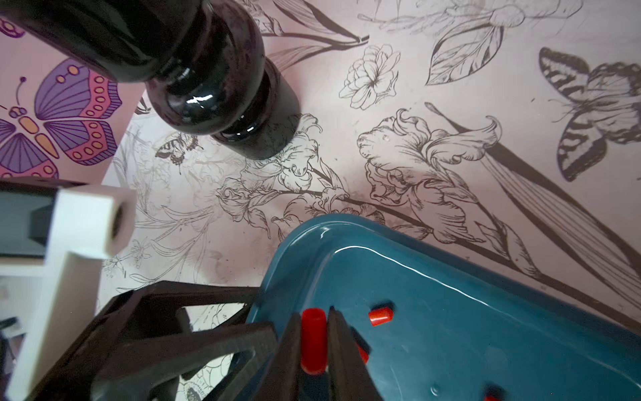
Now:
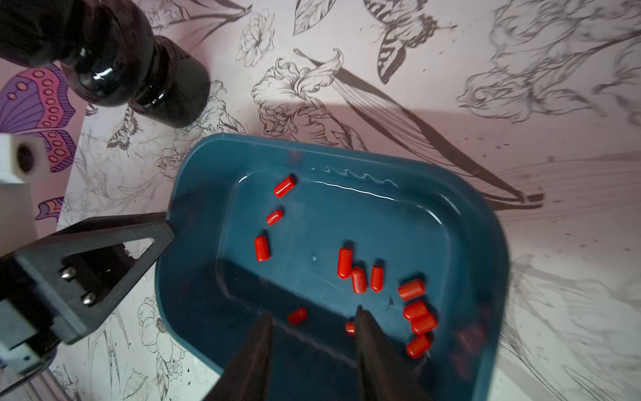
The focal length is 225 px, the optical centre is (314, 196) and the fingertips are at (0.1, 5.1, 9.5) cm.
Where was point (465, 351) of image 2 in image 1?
out of view
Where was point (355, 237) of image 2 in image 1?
[508, 384]
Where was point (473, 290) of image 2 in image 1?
out of view
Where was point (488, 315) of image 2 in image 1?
out of view
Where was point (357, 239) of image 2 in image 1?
[510, 388]
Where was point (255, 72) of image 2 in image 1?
[365, 117]
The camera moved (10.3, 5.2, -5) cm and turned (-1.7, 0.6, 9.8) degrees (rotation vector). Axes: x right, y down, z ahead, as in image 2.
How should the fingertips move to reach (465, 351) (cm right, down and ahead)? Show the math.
In image 1: out of view, so can't triangulate
Estimated depth ≈ 13.1 cm
Right of the camera ≈ 8.8 cm
Down from the camera ≈ 8.4 cm
Offset = (right, down, depth) − fingertips = (8.8, 8.4, 13.1) − (0.1, 5.1, 9.5) = (8.7, 3.3, 3.6) cm
Would the fingertips close on that exact spot? no
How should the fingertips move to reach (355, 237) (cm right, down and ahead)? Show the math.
In image 1: (508, 384)
Lens distortion: small
Without the rotation = (508, 384) rotated by (1.7, -0.6, -9.8) degrees = (527, 337)
Parallax in x = 527 − 355 = 172 px
Pixels from centre = 527 − 314 = 213 px
Depth = (focal length × move right − pixels from centre × move ahead) / parallax = (225 × 10.3 − 213 × (-5)) / 172 = (2317.5 − (-1065)) / 172 = 3382.5 / 172 = 19.7 cm
Right of the camera ≈ 3.6 cm
Down from the camera ≈ 3.3 cm
Offset = (right, down, depth) − fingertips = (3.6, 3.3, 19.7) − (0.1, 5.1, 9.5) = (3.5, -1.8, 10.2) cm
Would the fingertips close on that exact spot? no
